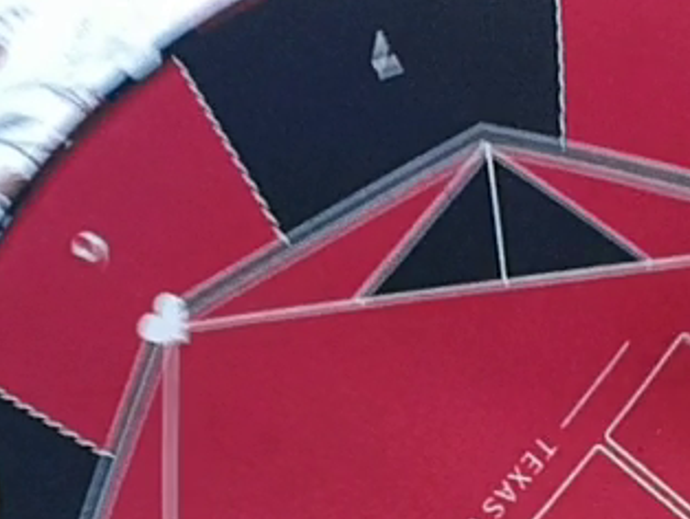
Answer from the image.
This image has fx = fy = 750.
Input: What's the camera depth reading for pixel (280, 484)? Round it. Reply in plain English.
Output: Maybe 20 centimetres.
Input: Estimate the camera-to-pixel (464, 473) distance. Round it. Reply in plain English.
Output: Close to 19 centimetres.
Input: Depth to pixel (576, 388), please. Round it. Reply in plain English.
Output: The camera is 19 centimetres from pixel (576, 388).
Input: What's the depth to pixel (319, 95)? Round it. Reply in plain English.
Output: I'd estimate 24 centimetres.
